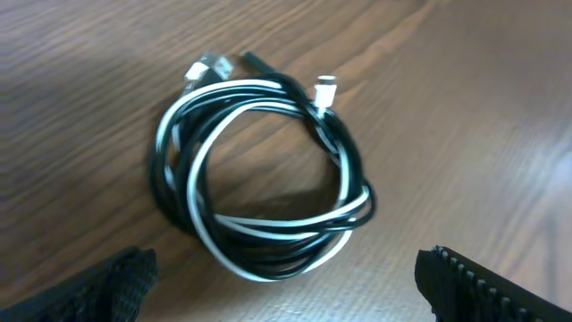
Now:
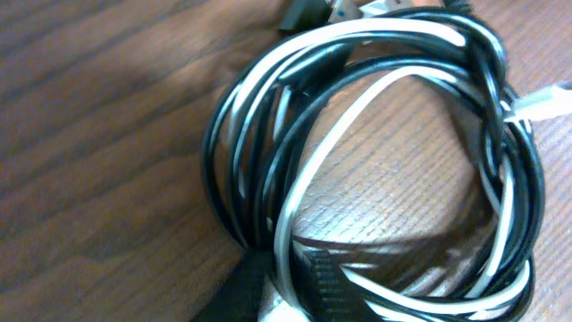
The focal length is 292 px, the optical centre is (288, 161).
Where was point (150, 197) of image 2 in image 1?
[175, 241]
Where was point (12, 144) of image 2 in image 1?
[94, 221]
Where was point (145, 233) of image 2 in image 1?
[173, 265]
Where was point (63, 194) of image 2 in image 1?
[123, 247]
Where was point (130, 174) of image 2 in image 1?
[162, 229]
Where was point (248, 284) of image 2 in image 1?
on the gripper
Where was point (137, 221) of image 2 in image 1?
[168, 258]
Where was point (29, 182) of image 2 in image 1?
[104, 242]
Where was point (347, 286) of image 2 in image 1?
on the gripper
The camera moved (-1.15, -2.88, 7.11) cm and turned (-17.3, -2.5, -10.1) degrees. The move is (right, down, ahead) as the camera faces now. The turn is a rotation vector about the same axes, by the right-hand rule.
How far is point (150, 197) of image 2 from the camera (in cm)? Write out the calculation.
In image 1: (175, 241)
Lens distortion: small
Without the rotation = (175, 241) rotated by (17.3, 2.5, 10.1) degrees = (188, 132)
Disparity in y = 132 − 197 = -65 px
Pixels from centre = 132 − 161 = -29 px
Depth = (focal length × move down − pixels from centre × move ahead) ÷ disparity = (292 × (-2.88) − (-29) × 7.11) ÷ (-65) = (-840.96 − (-206.19)) ÷ (-65) = -634.77 ÷ (-65) = 9.8 cm
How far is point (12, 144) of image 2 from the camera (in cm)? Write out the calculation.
In image 1: (94, 221)
Lens distortion: small
Without the rotation = (94, 221) rotated by (17.3, 2.5, 10.1) degrees = (112, 99)
Disparity in x = 112 − 12 = 100 px
Pixels from centre = 112 − 288 = -176 px
Depth = (focal length × move right − pixels from centre × move ahead) ÷ disparity = (292 × (-1.15) − (-176) × 7.11) ÷ 100 = (-335.8 − (-1251.36)) ÷ 100 = 915.56 ÷ 100 = 9.2 cm
